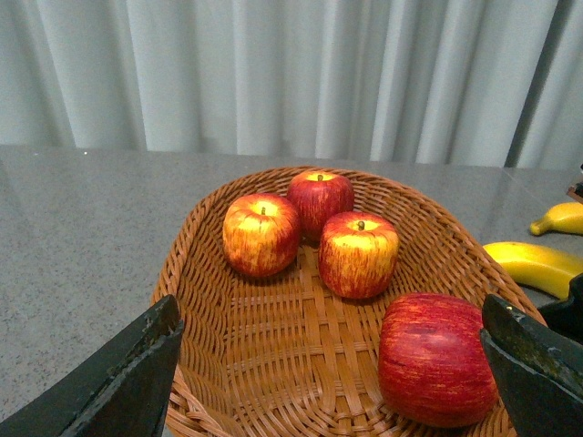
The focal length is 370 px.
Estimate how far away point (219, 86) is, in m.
0.629
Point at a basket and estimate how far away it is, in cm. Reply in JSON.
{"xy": [278, 361], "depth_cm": 25.0}
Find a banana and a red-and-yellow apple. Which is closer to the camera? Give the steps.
Banana: at (563, 218), depth ≈ 43.6 cm
Red-and-yellow apple: at (261, 227), depth ≈ 29.2 cm
Depths: 29.2 < 43.6
Closer: red-and-yellow apple
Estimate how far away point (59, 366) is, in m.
0.255
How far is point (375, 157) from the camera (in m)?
0.656
